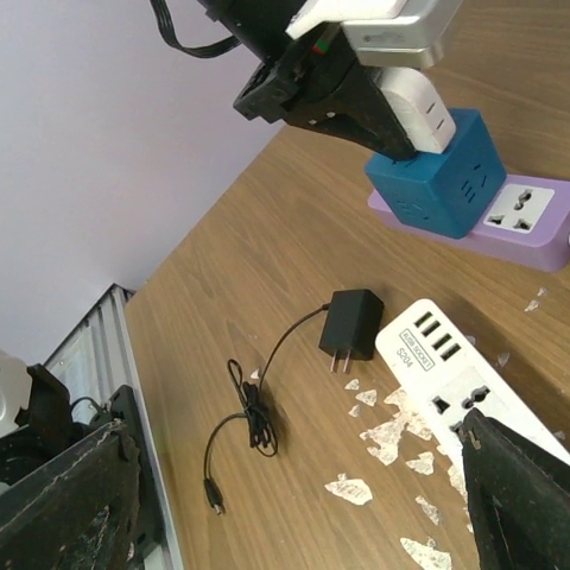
> With pixel x growing to the right, is the gripper's x-coordinate smaller or larger than the white plug block located at (413, 100)'s in the camera image?
smaller
> If a caption for this image read 'the white power strip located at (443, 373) is on the right, the black charger plug is on the left', would the caption contain an error?
no
> Would choosing the white power strip be an error if the request was for whichever of the white power strip and the black charger plug is further right in the image?
no
> Were the white plug block located at (413, 100) exchanged with an item placed at the very middle of the picture, in which direction, right or left, would the white plug block located at (413, 100) be carried?
left
